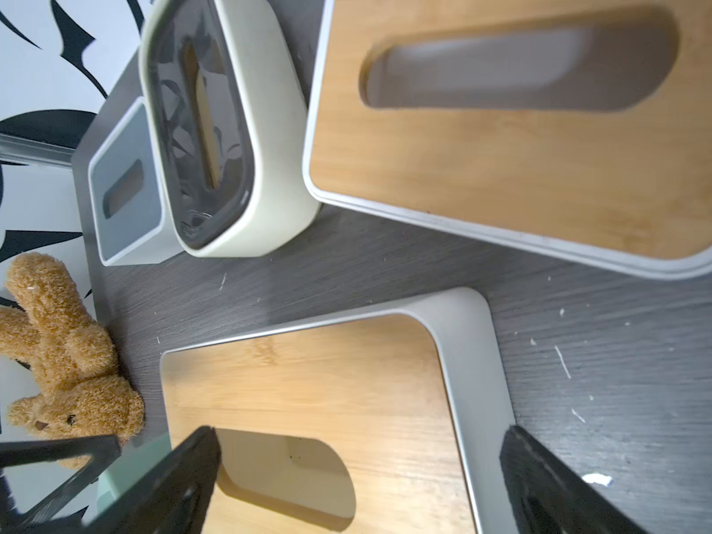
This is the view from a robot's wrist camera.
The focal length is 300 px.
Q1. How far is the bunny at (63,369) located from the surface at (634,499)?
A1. They're about 67.5 cm apart.

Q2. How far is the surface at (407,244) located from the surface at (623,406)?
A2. They're about 13.7 cm apart.

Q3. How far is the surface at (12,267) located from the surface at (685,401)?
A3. They're about 73.6 cm apart.

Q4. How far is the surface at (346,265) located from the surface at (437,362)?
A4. They're about 14.4 cm apart.

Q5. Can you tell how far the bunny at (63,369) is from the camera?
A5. The bunny at (63,369) sits about 47.3 cm away.

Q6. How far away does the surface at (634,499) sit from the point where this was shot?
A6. It's roughly 14.0 cm from the lens.

